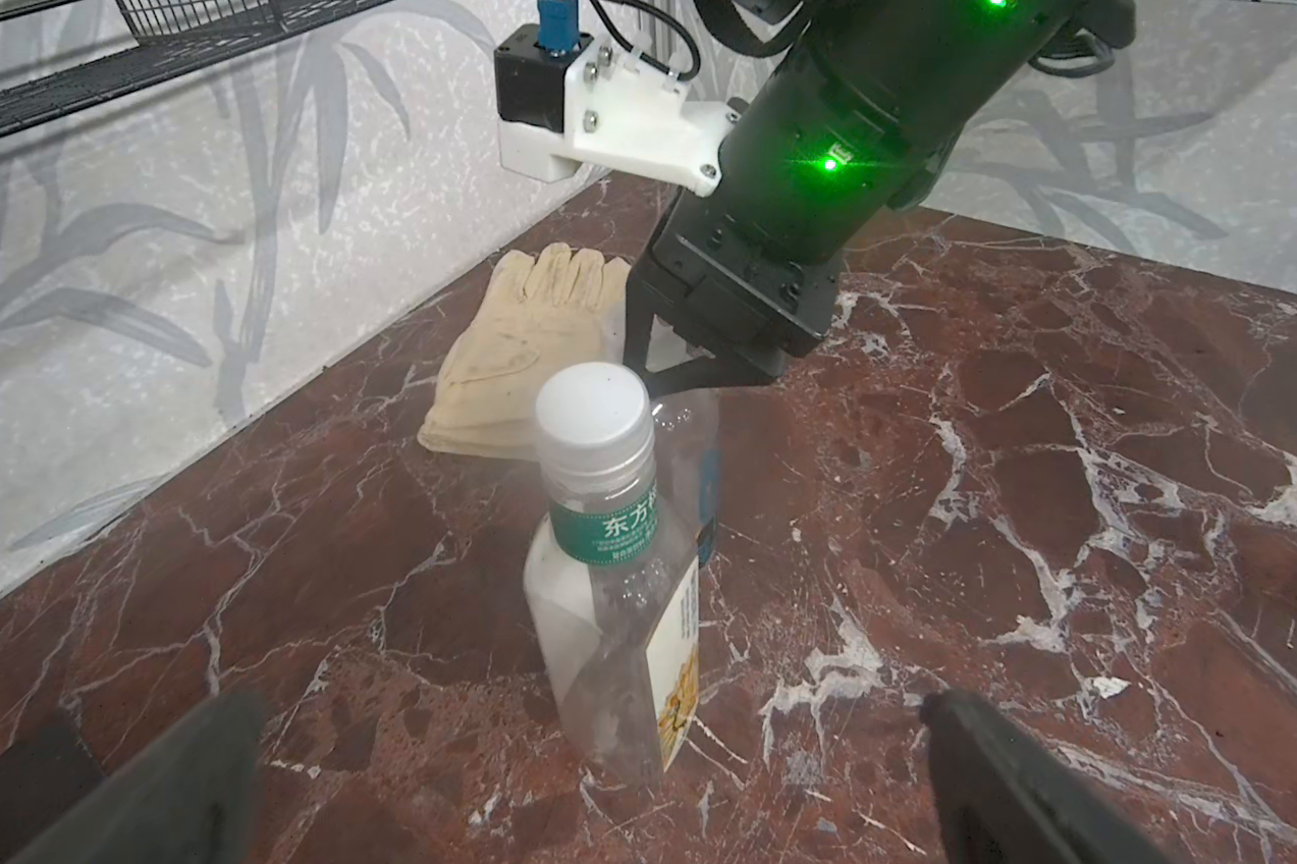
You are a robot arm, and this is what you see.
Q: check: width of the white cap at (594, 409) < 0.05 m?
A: Yep
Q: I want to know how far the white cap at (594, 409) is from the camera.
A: 22.2 cm
